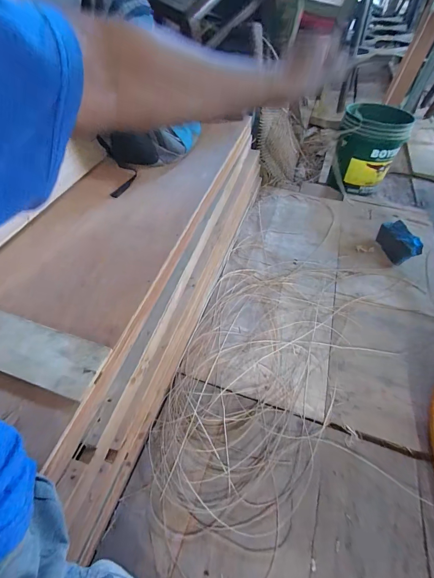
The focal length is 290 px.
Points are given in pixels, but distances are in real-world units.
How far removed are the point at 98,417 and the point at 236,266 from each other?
2.274ft

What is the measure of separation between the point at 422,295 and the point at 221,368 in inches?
30.52

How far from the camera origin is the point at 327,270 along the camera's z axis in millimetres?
1056

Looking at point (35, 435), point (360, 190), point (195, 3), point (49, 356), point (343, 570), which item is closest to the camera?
point (35, 435)

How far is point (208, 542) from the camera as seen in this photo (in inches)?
22.34

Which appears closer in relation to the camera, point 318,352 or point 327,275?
point 318,352

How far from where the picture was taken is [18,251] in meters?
0.658

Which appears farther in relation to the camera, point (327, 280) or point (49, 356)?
point (327, 280)

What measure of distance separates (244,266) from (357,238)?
517 millimetres

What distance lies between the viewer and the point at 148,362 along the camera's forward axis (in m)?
0.612

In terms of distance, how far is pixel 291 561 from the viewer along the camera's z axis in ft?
1.819

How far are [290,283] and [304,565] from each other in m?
0.723

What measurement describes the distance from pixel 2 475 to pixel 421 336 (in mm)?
1055

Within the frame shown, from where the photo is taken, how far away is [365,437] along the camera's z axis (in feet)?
2.307

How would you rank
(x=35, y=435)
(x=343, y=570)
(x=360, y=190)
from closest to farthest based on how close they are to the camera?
(x=35, y=435), (x=343, y=570), (x=360, y=190)

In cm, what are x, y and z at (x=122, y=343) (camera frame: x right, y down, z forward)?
(-17.4, 9.9, 52.7)

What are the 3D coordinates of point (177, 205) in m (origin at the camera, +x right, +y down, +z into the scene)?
(-0.107, -0.224, 0.772)

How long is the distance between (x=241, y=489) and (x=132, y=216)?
2.284 ft

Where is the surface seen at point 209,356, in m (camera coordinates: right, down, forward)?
(-0.020, 0.191, 0.812)

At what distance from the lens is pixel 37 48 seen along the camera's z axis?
18.3 cm

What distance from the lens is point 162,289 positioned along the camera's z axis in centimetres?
64.4

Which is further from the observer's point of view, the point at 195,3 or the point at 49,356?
the point at 195,3

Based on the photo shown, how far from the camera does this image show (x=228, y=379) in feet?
2.537
